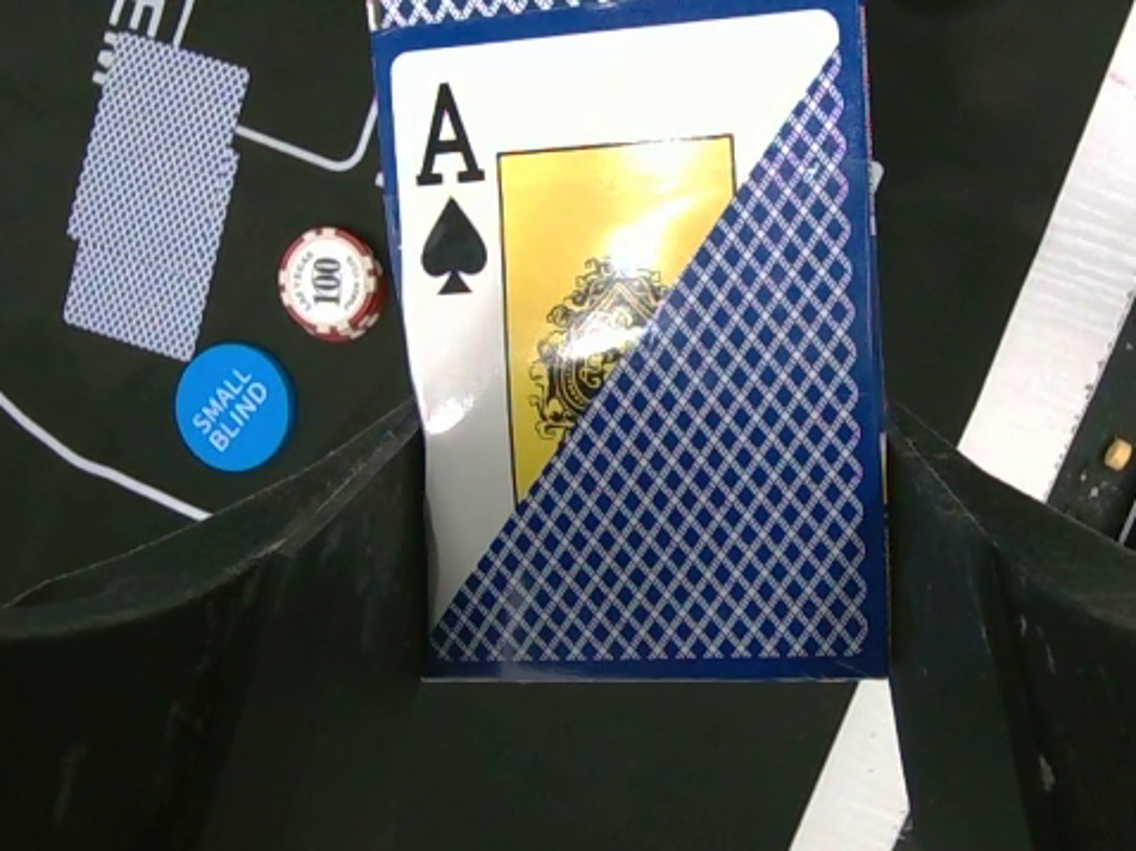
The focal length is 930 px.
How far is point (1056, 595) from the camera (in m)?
0.07
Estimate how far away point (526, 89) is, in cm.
12.1
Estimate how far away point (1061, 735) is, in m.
0.07
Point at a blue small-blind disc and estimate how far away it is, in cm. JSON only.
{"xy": [234, 407], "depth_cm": 36.8}
